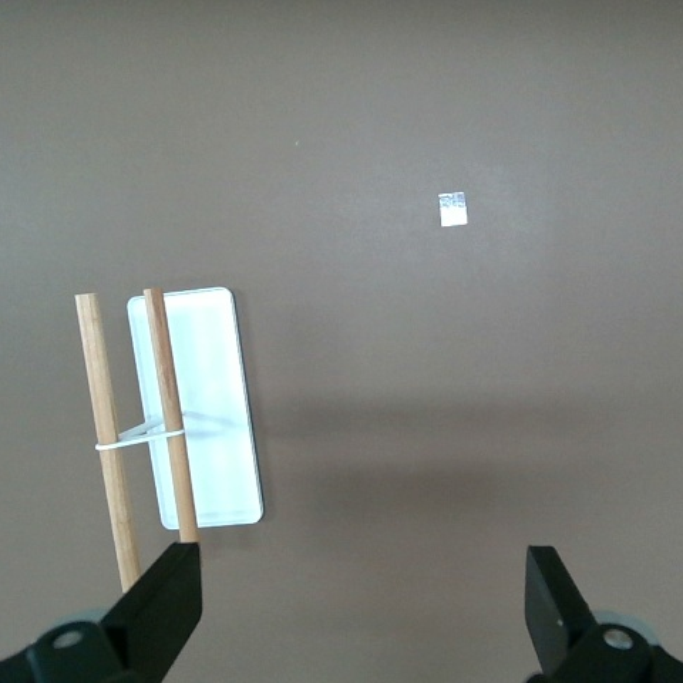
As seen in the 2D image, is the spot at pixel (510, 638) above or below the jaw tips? below
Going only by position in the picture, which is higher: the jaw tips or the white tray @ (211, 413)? the white tray @ (211, 413)
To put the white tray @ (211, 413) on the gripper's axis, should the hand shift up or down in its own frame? down
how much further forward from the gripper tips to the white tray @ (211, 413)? 38.0 cm
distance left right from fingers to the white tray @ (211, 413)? 17.8 cm to the left
